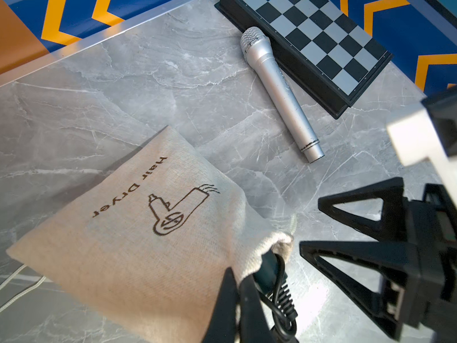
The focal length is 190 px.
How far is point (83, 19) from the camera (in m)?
0.33
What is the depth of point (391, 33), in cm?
44.2
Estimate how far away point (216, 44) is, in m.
0.36
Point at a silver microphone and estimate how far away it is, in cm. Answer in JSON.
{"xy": [279, 95], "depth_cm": 30.9}
